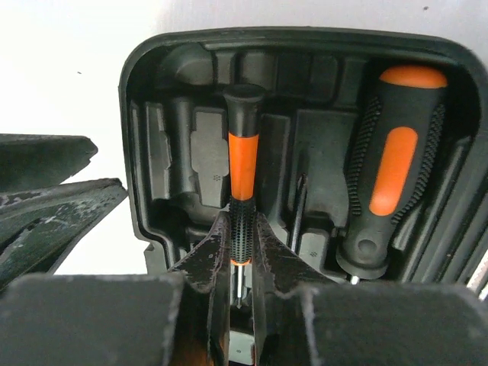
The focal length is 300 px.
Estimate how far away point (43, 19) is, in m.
0.150
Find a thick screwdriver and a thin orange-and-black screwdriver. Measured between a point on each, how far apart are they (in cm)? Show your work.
Thick screwdriver: pixel (393, 175), depth ≈ 11.3 cm
Thin orange-and-black screwdriver: pixel (242, 163), depth ≈ 11.9 cm
Difference across the image ≈ 5.8 cm
Depth difference = 11.9 − 11.3 = 0.6 cm
Total distance = √(difference across the image² + depth difference²) = √(5.8² + 0.6²) = 5.8 cm
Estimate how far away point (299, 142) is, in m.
0.133
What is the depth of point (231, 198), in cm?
13.6
